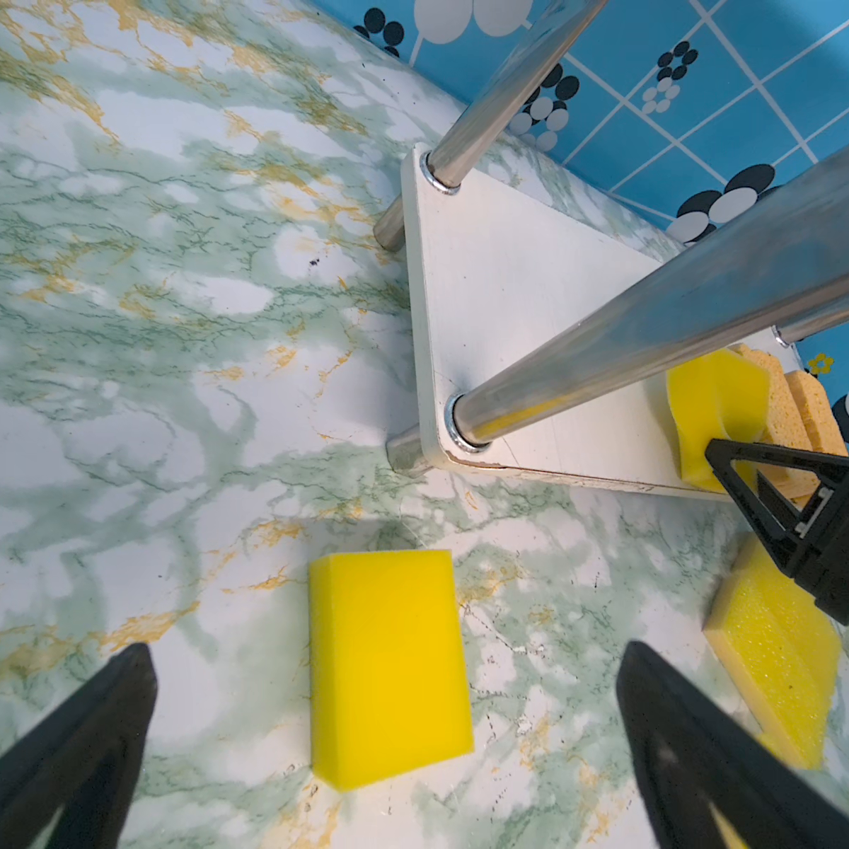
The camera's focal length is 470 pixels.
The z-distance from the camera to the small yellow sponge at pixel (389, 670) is 8 inches.
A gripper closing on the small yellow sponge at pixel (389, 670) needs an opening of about 3 inches.
